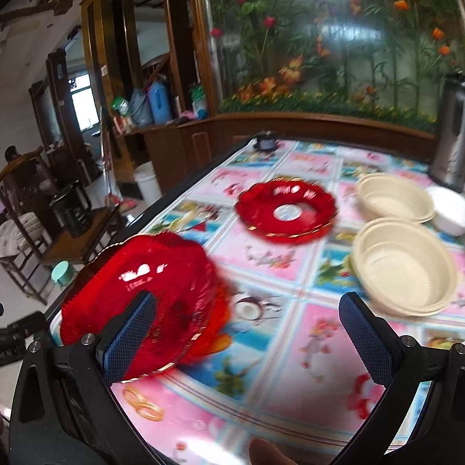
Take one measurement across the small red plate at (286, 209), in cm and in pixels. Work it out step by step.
Physical size ≈ 15.3 cm
Opposite edges: (235, 209), (336, 213)
Size in pixels = sqrt((336 - 235)^2 + (213 - 209)^2) = 101 px
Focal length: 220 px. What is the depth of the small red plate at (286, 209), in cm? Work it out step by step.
Distance = focal length * physical size / size in pixels = 220 * 15.3 / 101 = 33.3 cm
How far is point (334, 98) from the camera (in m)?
1.060
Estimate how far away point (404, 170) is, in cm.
45.8
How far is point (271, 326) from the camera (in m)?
0.211
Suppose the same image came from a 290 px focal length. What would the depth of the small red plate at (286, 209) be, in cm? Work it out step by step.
Distance = focal length * physical size / size in pixels = 290 * 15.3 / 101 = 43.9 cm
